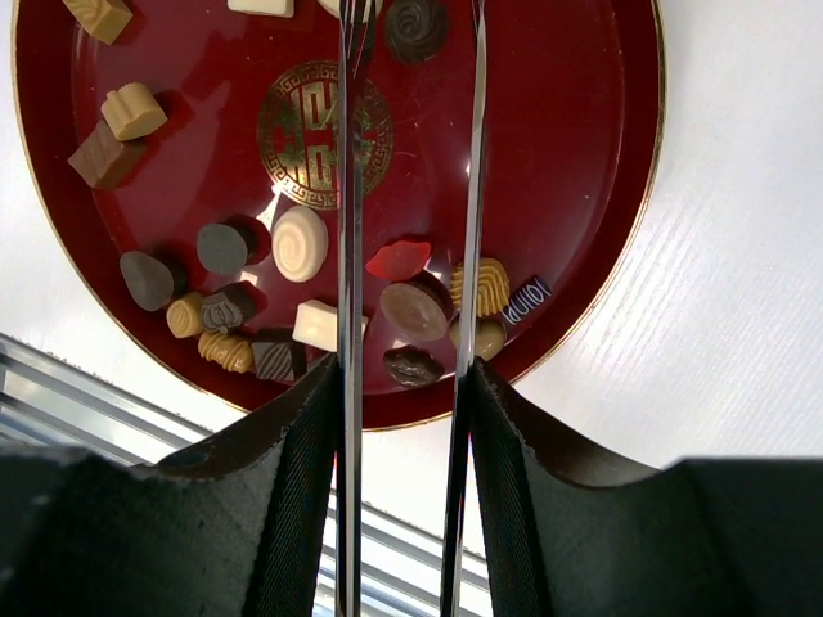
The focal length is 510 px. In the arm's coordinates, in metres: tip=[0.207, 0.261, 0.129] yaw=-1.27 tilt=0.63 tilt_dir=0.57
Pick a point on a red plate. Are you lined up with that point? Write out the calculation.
Red plate: at (575, 67)
Going straight down, the gripper lands at: (448, 289)
Gap right in the picture ≈ 0.052 m
Gap up in the picture ≈ 0.101 m
Picture right, in the arm's axes = (cos(yaw), sin(yaw)) = (cos(-1.27), sin(-1.27)) = (0.296, -0.955)
Picture up, in the arm's axes = (-sin(yaw), cos(yaw)) = (0.955, 0.296)
Move = gap right * picture right + gap up * picture up = 0.052 * (0.296, -0.955) + 0.101 * (0.955, 0.296) = (0.112, -0.020) m
Goal = tip + move = (0.207, 0.261) + (0.112, -0.020) = (0.319, 0.241) m
Length of the move = sqrt(0.112^2 + (-0.020)^2) = 0.114 m
Lined up (within 0.02 m)? 0.114 >= 0.02, so no
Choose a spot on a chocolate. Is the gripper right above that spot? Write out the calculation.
Chocolate: at (104, 160)
Going straight down, the gripper lands at: (448, 289)
Gap right in the picture ≈ -0.175 m
Gap up in the picture ≈ 0.061 m
Picture right, in the arm's axes = (cos(yaw), sin(yaw)) = (cos(-1.27), sin(-1.27)) = (0.296, -0.955)
Picture up, in the arm's axes = (-sin(yaw), cos(yaw)) = (0.955, 0.296)
Move = gap right * picture right + gap up * picture up = -0.175 * (0.296, -0.955) + 0.061 * (0.955, 0.296) = (0.006, 0.185) m
Goal = tip + move = (0.207, 0.261) + (0.006, 0.185) = (0.213, 0.446) m
Length of the move = sqrt(0.006^2 + 0.185^2) = 0.185 m
Lined up (within 0.02 m)? 0.185 >= 0.02, so no
